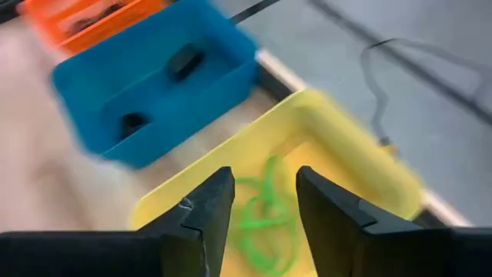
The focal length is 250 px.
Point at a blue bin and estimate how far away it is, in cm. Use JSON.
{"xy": [113, 83], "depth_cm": 29.7}
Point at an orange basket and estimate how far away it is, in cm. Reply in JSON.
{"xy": [55, 15], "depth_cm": 33.9}
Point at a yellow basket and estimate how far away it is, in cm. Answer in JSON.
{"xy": [304, 131], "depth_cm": 25.9}
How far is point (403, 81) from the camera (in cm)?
129.5
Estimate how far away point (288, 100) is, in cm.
21.4
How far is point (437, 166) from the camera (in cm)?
107.9
